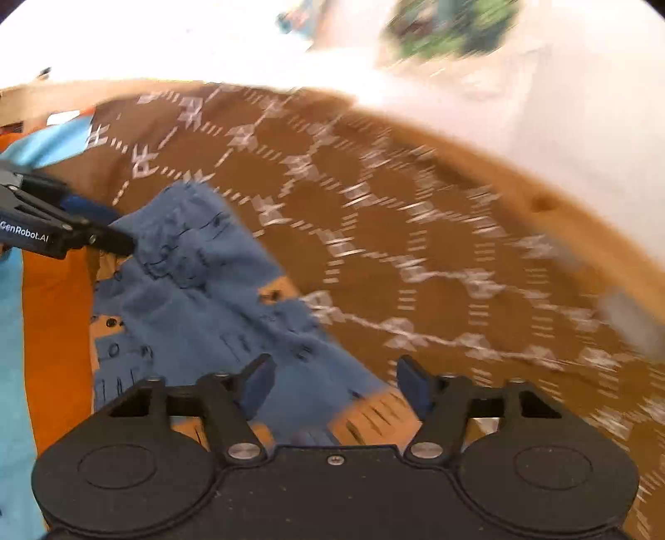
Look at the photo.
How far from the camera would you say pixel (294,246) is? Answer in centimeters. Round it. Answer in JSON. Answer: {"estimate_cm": 27}
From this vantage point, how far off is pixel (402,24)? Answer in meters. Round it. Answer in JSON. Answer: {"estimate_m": 0.42}
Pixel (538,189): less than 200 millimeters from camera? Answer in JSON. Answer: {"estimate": false}
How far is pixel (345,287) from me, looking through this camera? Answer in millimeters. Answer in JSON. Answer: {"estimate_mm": 264}
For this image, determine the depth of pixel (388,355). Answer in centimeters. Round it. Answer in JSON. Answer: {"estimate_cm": 23}
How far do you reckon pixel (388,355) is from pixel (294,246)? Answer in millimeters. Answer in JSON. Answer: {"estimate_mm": 120}
